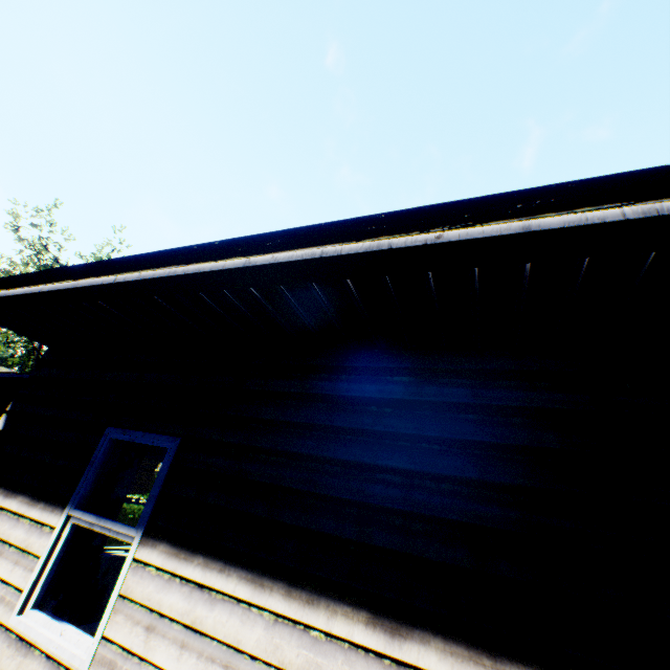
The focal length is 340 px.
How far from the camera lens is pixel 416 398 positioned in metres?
2.43

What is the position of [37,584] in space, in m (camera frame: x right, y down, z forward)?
(-2.53, 2.12, 2.84)

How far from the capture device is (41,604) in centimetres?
290

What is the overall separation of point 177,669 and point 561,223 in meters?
3.26

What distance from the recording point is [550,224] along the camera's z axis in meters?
1.32

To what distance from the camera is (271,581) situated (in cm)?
217

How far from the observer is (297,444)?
2.59 m

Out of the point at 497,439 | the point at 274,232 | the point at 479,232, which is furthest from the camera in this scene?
the point at 497,439

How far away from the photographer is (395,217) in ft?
5.02

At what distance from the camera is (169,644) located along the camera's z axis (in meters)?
2.20

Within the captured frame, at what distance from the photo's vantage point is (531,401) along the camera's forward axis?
84.4 inches

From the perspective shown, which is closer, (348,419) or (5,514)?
(348,419)

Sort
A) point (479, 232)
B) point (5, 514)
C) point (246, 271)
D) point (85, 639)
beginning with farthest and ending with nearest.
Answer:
point (5, 514) → point (85, 639) → point (246, 271) → point (479, 232)

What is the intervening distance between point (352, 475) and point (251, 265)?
5.08 feet

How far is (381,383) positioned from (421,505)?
867mm

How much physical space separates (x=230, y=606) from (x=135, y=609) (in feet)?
2.64

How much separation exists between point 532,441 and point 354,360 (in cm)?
135

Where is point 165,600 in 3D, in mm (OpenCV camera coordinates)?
(-1188, 1864, 2354)

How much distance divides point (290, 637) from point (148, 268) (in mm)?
2468

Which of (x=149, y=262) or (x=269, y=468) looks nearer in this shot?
(x=149, y=262)

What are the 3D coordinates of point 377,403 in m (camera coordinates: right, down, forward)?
(0.32, 0.52, 2.52)

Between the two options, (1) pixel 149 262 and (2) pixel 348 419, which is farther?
(2) pixel 348 419

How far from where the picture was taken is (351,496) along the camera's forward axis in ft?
7.39
